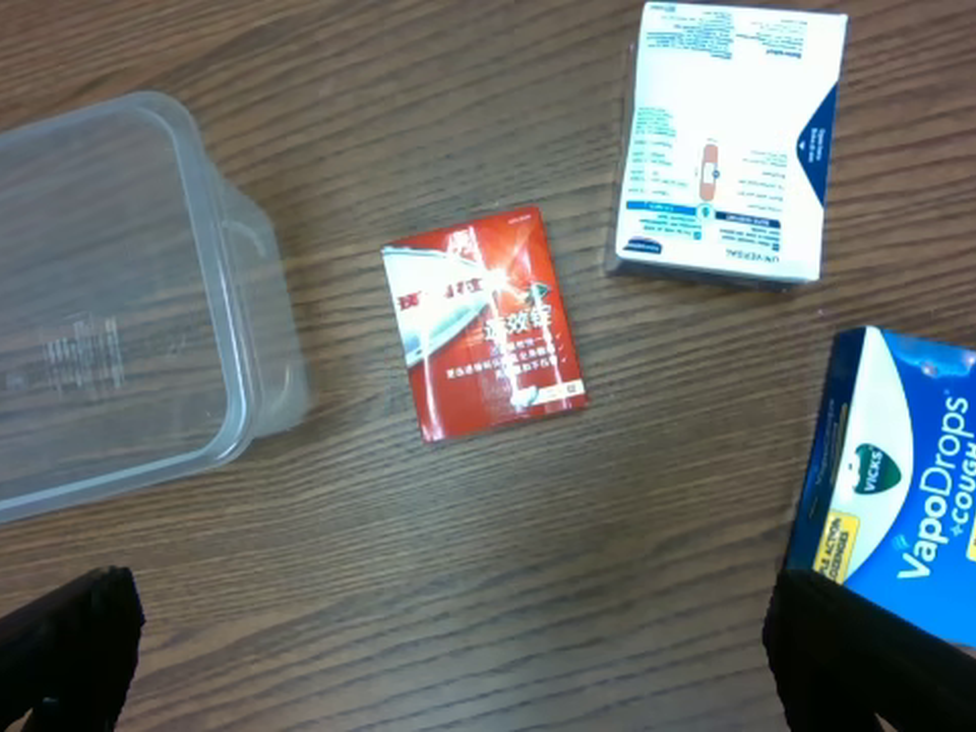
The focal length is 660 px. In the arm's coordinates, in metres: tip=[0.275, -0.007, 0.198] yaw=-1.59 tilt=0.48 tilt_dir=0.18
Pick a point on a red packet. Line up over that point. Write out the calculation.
Red packet: pixel (493, 364)
Spot straight below the gripper: (491, 459)
Offset right in the picture ~ 0.001 m
Offset up in the picture ~ 0.042 m
Picture right, in the arm's axes = (cos(yaw), sin(yaw)) = (cos(-1.59), sin(-1.59)) = (-0.019, -1.000)
Picture up, in the arm's axes = (-sin(yaw), cos(yaw)) = (1.000, -0.019)
Move = offset right * picture right + offset up * picture up = 0.001 * (-0.019, -1.000) + 0.042 * (1.000, -0.019) = (0.042, -0.002) m
Goal = tip + move = (0.275, -0.007) + (0.042, -0.002) = (0.317, -0.009) m
Distance to move = sqrt(0.042**2 + (-0.002)**2) = 0.042 m
Lined up before moving (within 0.02 m)? 0.042 >= 0.02, so no
